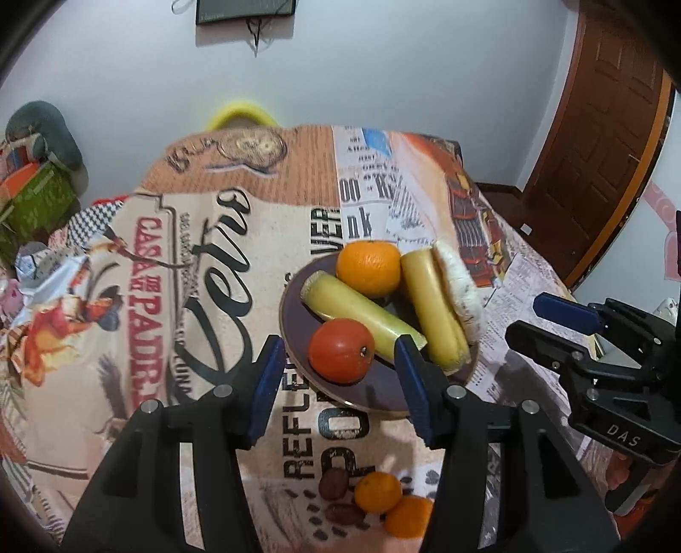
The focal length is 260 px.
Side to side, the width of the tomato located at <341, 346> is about 4.5 centimeters.
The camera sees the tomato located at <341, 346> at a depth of 17.1 centimeters.
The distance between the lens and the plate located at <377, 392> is 18.8 centimeters.
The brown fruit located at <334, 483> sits 14.0 centimeters from the camera.
